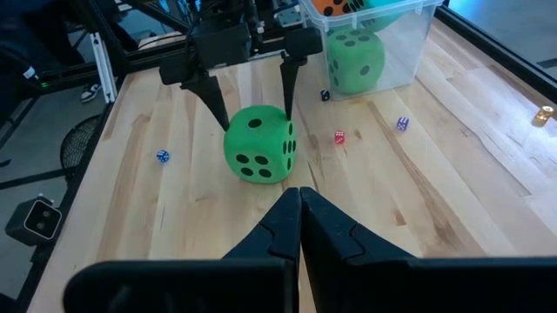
1. If the bright green die at x=259, y=136 got shoved toward the small blue die at x=403, y=122, would it move to the right from the camera's view?
(A) no
(B) yes
(B) yes
2. If you rotated the image a full 360 degrees, which side of the bright green die at x=259, y=136 would the small blue die at x=403, y=122 be on, left or right?
(A) left
(B) right
(B) right
